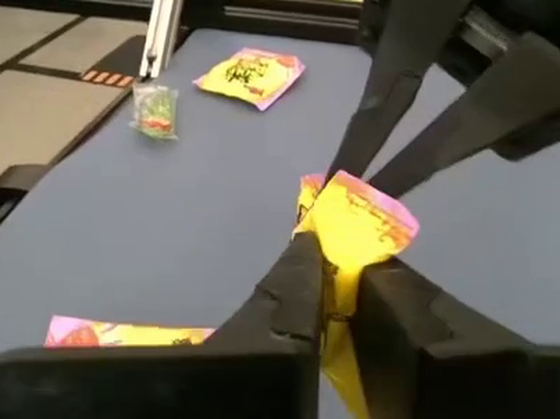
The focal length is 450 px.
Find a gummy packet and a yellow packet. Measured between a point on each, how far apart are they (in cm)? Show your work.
Gummy packet: at (154, 122), depth ~ 33.6 cm
Yellow packet: at (364, 225), depth ~ 9.8 cm
Gap in the image plane ~ 13.0 cm
Depth gap = 33.6 - 9.8 = 23.8 cm
Straight-line distance = sqrt(gap in the image plane**2 + depth gap**2) = sqrt(13.0**2 + 23.8**2) = 27.1 cm
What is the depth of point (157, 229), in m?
0.27
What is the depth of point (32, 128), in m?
1.58
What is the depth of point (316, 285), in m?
0.08
